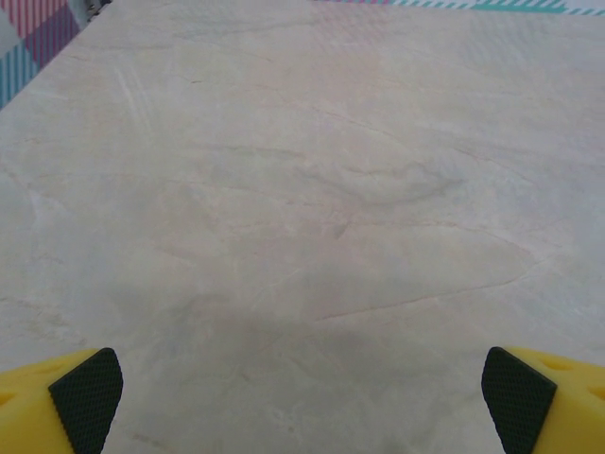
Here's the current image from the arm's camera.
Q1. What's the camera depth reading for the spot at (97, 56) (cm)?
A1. Approximately 30.8 cm.

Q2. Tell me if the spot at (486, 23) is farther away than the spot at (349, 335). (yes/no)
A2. Yes.

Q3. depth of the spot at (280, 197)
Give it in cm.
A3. Approximately 21.6 cm.

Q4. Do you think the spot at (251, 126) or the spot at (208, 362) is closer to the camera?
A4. The spot at (208, 362).

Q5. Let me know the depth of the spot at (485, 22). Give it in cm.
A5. Approximately 33.7 cm.

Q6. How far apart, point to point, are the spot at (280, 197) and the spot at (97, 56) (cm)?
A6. Approximately 22.2 cm.

